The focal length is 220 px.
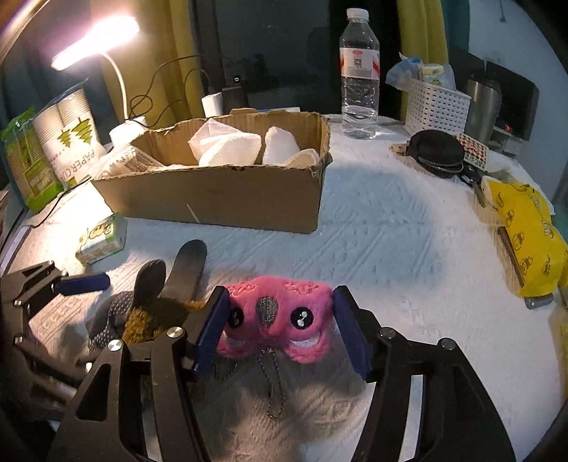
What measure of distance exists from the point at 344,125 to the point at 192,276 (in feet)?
1.060

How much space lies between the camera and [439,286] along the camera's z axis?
132mm

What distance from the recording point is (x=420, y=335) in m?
0.111

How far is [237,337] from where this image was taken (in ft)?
0.347

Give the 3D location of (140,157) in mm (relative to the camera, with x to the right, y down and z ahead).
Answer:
(-174, -93, 220)

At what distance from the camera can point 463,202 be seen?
0.632 feet

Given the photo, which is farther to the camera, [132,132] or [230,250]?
[132,132]

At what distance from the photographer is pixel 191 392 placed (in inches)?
3.91

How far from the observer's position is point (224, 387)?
103 millimetres

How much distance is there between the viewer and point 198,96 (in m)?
0.515

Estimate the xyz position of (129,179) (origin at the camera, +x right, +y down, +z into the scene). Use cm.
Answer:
(-13.8, -4.8, 16.0)

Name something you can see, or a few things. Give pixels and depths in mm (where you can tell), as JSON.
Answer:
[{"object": "pink plush keychain toy", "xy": [279, 315], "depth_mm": 104}, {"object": "water bottle", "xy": [359, 75]}, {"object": "open cardboard box", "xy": [220, 199], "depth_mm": 166}]

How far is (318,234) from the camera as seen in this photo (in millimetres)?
182

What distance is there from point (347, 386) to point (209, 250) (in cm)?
14.7

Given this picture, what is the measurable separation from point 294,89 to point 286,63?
0.102 metres

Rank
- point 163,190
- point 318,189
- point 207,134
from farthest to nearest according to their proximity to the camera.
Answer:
point 207,134, point 163,190, point 318,189

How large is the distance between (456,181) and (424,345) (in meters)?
0.266

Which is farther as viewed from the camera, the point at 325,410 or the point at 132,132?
the point at 132,132
